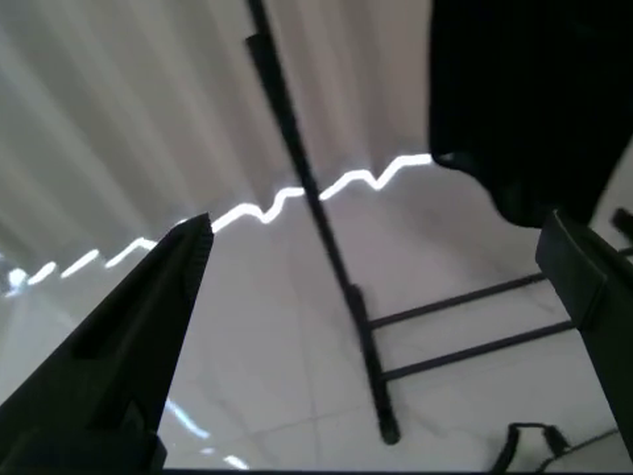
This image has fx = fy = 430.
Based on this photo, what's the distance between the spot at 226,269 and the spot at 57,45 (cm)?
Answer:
70.9 cm
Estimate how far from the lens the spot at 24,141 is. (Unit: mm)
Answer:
1211 mm
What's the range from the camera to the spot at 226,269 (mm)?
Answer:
1308 mm
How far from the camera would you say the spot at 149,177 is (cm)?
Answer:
137.4 cm
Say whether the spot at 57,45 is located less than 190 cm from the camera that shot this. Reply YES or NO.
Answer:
YES
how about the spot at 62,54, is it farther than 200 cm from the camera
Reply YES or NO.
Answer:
NO
